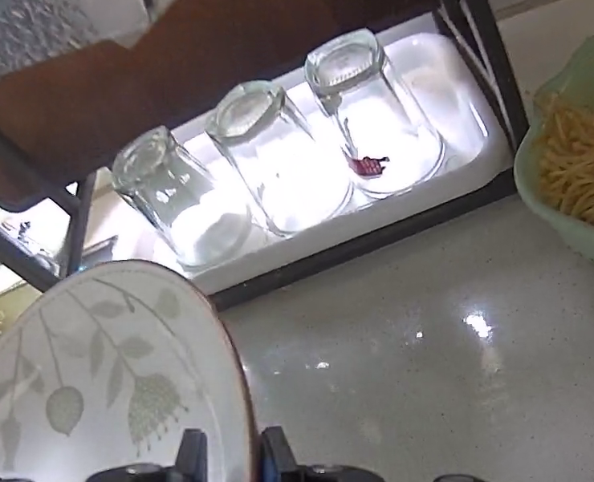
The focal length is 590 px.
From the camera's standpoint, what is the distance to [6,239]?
31.6 centimetres

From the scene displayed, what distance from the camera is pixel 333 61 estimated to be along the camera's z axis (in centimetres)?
32.7

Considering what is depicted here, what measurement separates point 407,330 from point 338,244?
0.232 feet

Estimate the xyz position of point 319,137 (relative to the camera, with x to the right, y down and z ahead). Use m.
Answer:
(0.015, -0.063, 0.357)

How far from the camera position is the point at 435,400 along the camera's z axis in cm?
27.7

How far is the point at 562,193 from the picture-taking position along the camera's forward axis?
24.9cm

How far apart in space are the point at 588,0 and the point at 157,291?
0.404 metres

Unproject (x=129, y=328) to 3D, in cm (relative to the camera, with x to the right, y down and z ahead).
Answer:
(-5.3, 2.7, 17.9)

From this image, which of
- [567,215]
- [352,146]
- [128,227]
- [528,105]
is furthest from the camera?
[128,227]

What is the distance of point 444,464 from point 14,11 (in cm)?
28.7

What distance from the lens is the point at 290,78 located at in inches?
13.52

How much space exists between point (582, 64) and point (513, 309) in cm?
13.4

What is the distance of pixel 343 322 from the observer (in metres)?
0.331

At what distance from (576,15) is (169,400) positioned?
0.400 metres

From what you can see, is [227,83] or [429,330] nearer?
[429,330]

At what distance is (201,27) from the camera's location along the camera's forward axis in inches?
13.05

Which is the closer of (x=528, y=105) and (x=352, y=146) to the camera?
(x=528, y=105)

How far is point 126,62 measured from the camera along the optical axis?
341 mm

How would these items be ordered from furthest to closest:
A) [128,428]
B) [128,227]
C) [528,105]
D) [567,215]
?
[128,227] > [528,105] > [567,215] > [128,428]

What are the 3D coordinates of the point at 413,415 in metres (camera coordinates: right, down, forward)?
(0.059, 0.085, 0.278)

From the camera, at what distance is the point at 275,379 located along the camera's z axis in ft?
1.077

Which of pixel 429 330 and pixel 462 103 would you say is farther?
pixel 462 103

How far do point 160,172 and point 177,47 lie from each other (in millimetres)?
84
